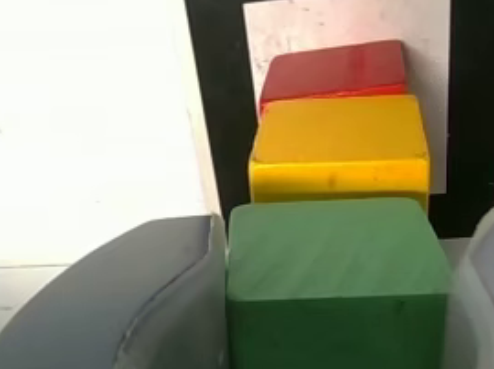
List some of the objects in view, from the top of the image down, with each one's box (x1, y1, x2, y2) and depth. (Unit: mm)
- red cube: [260, 40, 408, 113], 202 mm
- yellow cube: [249, 95, 430, 208], 165 mm

